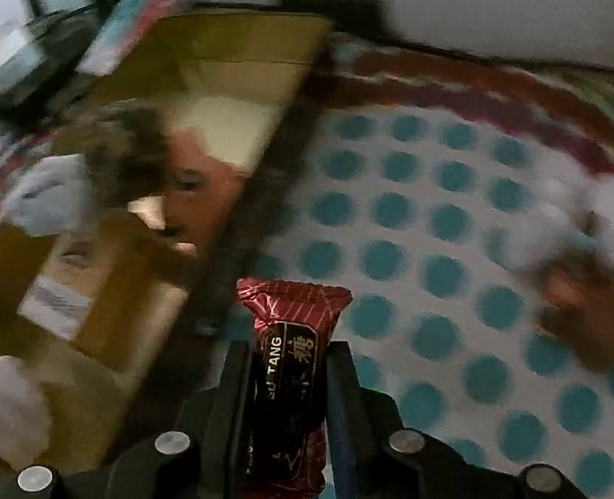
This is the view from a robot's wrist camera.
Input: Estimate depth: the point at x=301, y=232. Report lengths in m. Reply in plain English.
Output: Looking through the camera, the point at x=301, y=232 is about 0.263 m away.
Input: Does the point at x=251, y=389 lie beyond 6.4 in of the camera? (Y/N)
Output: N.
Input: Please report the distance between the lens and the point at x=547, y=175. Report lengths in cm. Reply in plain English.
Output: The estimated depth of the point at x=547, y=175 from the camera is 21.1 cm.
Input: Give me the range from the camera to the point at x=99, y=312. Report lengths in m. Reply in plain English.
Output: The point at x=99, y=312 appears at a camera distance of 0.224 m.
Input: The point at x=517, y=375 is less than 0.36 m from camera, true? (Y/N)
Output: Y.
